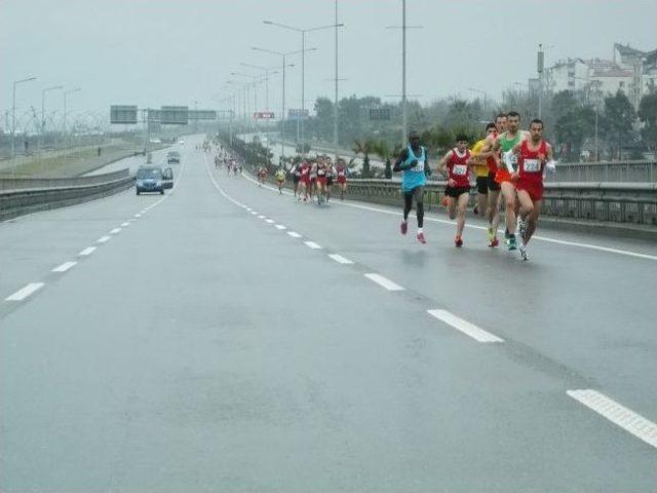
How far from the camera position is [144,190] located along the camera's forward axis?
255 feet

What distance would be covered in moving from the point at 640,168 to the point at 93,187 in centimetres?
3009

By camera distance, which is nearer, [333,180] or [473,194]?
[473,194]

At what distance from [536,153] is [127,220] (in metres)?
18.0

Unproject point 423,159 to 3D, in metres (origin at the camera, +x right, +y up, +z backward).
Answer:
(1.60, 1.46, -22.11)

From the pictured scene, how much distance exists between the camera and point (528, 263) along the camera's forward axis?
16.9 metres

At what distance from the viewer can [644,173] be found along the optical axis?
54.2 m

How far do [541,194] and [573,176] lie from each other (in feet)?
153

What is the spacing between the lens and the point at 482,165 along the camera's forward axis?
20.6 meters

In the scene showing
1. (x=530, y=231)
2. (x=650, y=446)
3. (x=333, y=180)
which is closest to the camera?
(x=650, y=446)

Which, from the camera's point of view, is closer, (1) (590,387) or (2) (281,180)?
(1) (590,387)

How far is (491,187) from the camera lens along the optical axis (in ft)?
66.0

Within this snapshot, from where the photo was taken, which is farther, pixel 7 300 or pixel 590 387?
pixel 7 300

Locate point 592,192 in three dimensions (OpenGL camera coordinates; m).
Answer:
(5.17, 1.05, -25.75)

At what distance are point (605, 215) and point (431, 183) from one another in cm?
1540

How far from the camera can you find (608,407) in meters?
7.02

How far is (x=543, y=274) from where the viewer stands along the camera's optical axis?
1512cm

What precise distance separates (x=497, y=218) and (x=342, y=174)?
114ft

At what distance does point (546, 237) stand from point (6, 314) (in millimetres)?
13659

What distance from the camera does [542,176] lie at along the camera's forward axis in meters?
17.8

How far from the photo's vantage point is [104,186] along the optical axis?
77812mm

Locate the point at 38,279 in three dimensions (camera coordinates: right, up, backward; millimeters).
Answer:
(-3261, -375, -14797)

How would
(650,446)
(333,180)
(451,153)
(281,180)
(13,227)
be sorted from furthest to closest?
(281,180), (333,180), (13,227), (451,153), (650,446)
